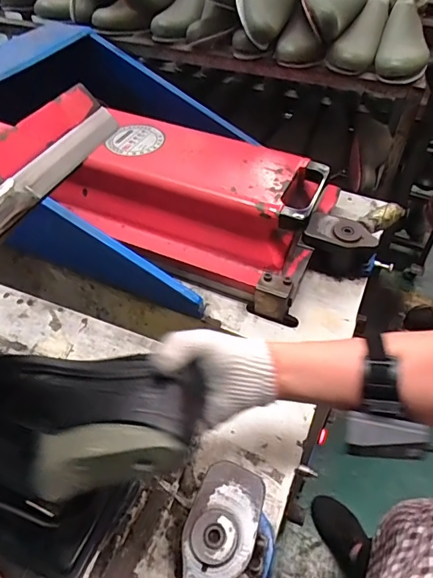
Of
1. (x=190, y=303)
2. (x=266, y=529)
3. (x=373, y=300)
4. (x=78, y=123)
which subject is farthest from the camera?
(x=373, y=300)

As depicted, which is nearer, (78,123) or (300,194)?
(78,123)

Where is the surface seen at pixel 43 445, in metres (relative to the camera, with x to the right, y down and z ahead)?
(-0.134, 0.121, 0.375)

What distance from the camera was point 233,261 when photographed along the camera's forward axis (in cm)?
68.0

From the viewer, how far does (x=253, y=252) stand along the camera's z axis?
0.667 m

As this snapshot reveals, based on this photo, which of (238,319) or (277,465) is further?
(238,319)

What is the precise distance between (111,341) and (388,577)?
0.422 meters

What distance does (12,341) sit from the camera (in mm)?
655

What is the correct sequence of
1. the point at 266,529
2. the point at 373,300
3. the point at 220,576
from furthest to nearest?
the point at 373,300 → the point at 266,529 → the point at 220,576

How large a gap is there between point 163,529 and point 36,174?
399 mm

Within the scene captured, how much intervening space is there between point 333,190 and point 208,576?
605 mm

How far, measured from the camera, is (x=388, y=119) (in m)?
1.103

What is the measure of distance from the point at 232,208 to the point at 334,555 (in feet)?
3.417

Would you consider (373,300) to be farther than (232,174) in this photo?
Yes

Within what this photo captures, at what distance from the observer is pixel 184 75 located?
4.012ft

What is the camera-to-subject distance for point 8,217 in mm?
246

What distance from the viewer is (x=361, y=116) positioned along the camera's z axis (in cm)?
111.4

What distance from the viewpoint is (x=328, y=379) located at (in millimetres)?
434

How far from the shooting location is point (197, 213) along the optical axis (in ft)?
2.216

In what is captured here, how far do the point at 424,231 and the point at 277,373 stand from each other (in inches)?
62.85

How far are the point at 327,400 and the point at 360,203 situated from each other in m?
0.521

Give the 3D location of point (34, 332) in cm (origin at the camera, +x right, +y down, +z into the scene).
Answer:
(-25.7, 5.9, 66.3)

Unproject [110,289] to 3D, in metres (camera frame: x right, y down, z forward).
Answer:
(-0.166, -0.002, 0.717)
